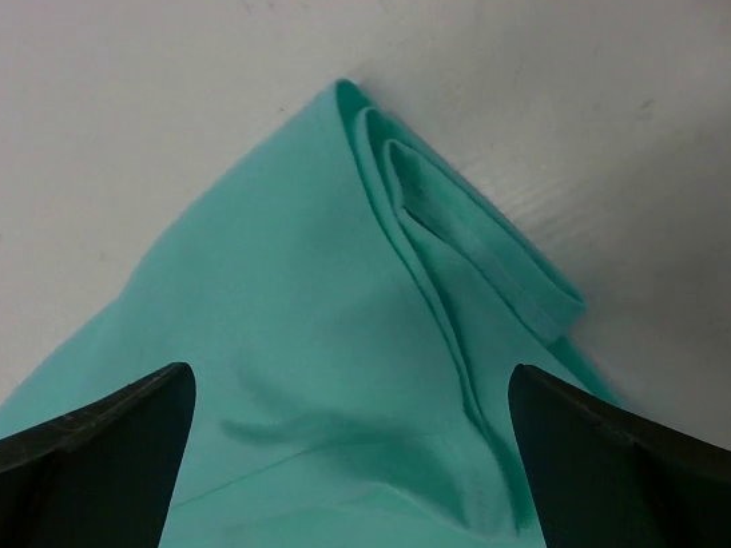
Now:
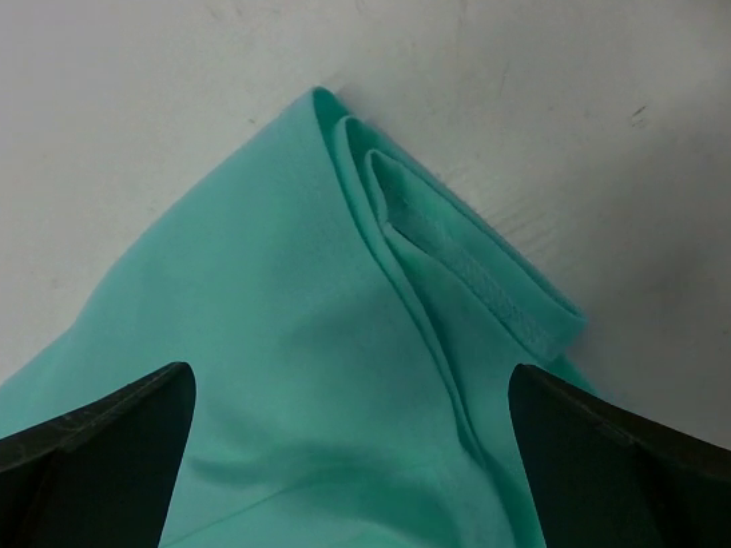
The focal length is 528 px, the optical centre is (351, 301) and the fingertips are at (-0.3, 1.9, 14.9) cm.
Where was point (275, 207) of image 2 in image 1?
[300, 194]
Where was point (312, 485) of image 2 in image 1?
[331, 447]
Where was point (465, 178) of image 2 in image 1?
[479, 166]
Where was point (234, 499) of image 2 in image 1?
[259, 457]
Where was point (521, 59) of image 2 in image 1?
[535, 53]
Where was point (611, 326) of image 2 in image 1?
[611, 311]
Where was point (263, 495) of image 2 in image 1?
[286, 454]
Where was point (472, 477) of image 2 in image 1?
[476, 447]
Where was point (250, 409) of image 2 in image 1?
[276, 379]
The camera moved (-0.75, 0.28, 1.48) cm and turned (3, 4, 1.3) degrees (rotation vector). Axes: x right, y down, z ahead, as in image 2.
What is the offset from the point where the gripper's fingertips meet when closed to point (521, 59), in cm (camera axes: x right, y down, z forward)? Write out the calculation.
Match in image 1: (535, 53)
Lens distortion: small
With the camera's turn undone = (535, 53) rotated by (-3, -4, -1.3) degrees = (486, 87)
Disparity in x = 486 − 521 = -35 px
Pixels from centre = 486 − 351 = 135 px
Depth = (focal length × move right − pixels from centre × move ahead) ÷ disparity = (528 × (-0.75) − 135 × 1.48) ÷ (-35) = (-396 − 199.8) ÷ (-35) = -595.8 ÷ (-35) = 17.0 cm
Right of the camera = (x − centre x) × depth ÷ focal length = (521 − 351) × 17.0 ÷ 528 = 5.5 cm
Down from the camera = (y − centre y) × depth ÷ focal length = (59 − 301) × 17.0 ÷ 528 = -7.8 cm
From the fingertips = (right, down, depth) − fingertips = (5.5, -7.8, 17.0) − (-0.3, 1.9, 14.9) = (5.8, -9.7, 2.1) cm
Between the fingers? no
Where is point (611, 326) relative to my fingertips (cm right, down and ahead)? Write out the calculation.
Match in image 1: (611, 311)
Lens distortion: small
With the camera's turn undone = (611, 311) rotated by (-3, -4, -1.3) degrees = (568, 333)
Disparity in x = 568 − 611 = -43 px
Pixels from centre = 568 − 351 = 217 px
Depth = (focal length × move right − pixels from centre × move ahead) ÷ disparity = (528 × (-0.75) − 217 × 1.48) ÷ (-43) = (-396 − 321.16) ÷ (-43) = -717.16 ÷ (-43) = 16.7 cm
Right of the camera = (x − centre x) × depth ÷ focal length = (611 − 351) × 16.7 ÷ 528 = 8.2 cm
Down from the camera = (y − centre y) × depth ÷ focal length = (326 − 301) × 16.7 ÷ 528 = 0.8 cm
From the fingertips = (right, down, depth) − fingertips = (8.2, 0.8, 16.7) − (-0.3, 1.9, 14.9) = (8.5, -1.1, 1.8) cm
Between the fingers? no
